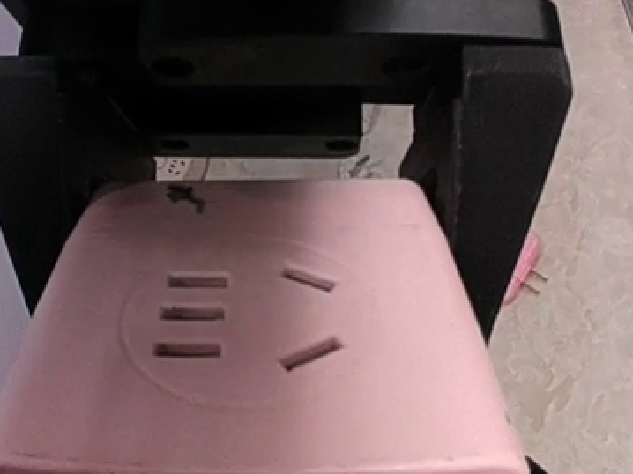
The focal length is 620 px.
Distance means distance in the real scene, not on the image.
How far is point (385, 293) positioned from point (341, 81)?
0.143 ft

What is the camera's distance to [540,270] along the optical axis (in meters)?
0.489

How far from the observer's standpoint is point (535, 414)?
44.8 centimetres

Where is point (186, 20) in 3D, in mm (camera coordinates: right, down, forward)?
(-20, -34, 92)

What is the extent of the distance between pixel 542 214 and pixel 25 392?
0.499 metres

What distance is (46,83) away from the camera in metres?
0.093

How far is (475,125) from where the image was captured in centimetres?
9.2

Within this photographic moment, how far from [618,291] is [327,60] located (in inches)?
16.87

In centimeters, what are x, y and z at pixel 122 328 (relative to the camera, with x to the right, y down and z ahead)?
(-2.3, 1.1, 7.1)

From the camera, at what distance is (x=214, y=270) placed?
0.081m

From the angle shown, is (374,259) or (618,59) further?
(618,59)

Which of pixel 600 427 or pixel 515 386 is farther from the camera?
pixel 515 386

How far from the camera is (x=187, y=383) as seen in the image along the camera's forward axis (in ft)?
0.214

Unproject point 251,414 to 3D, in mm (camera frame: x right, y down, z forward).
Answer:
(-7, 18, 62)

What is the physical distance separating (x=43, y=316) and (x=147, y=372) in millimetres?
18

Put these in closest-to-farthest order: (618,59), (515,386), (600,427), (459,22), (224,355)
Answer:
(224,355) < (459,22) < (600,427) < (515,386) < (618,59)

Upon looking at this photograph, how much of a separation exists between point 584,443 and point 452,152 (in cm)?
40.7

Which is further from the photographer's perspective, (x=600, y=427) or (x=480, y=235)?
(x=600, y=427)

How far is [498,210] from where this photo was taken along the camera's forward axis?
9.8cm

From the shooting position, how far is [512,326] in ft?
1.592

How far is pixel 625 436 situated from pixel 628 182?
0.674 ft

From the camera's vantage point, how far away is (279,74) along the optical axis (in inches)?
4.06

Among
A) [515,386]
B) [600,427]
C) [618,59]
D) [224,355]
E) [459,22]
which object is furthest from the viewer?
[618,59]
